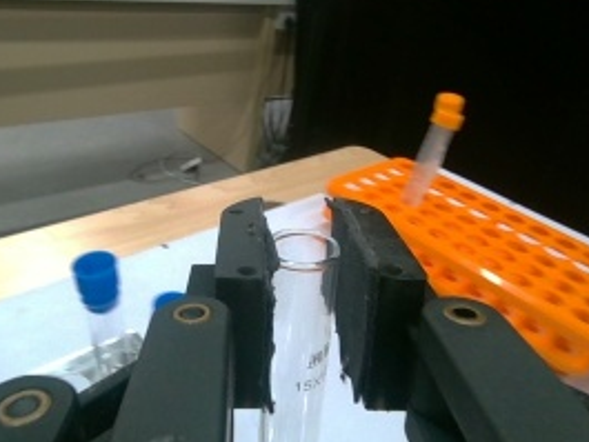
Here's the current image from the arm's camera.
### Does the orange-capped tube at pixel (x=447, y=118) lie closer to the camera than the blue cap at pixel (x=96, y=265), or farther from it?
farther

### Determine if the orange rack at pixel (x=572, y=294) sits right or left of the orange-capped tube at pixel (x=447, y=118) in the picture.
right

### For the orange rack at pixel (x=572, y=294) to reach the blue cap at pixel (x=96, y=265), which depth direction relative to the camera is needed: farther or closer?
closer

